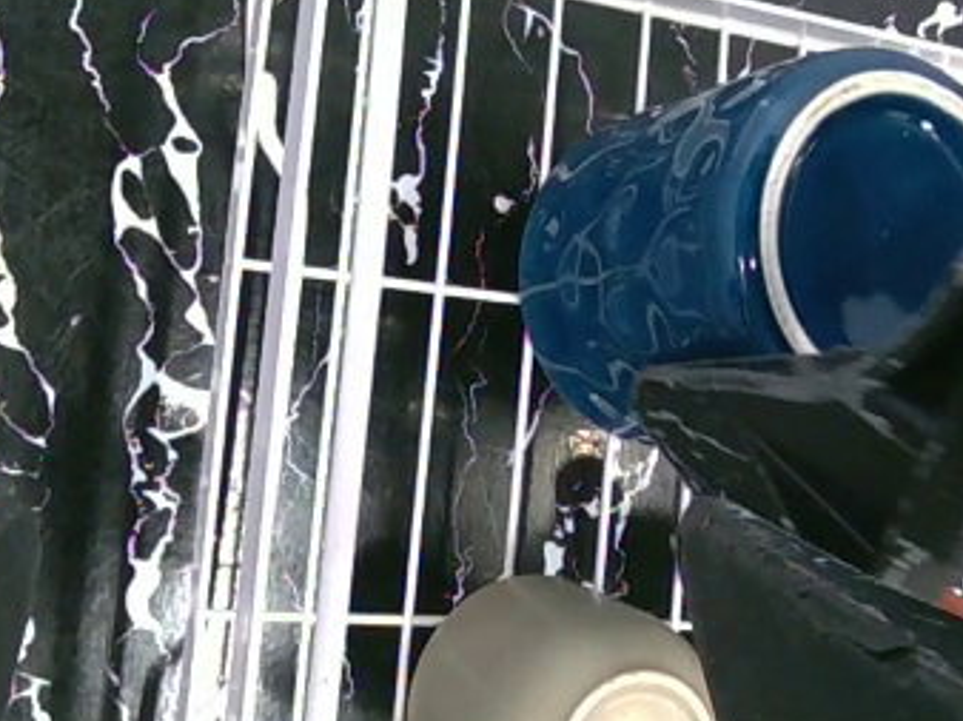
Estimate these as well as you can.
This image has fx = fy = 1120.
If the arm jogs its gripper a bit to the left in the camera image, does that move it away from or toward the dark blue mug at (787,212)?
away from
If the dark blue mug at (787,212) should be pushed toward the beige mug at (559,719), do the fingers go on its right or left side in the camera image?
right
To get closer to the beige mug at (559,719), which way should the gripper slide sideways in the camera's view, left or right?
right
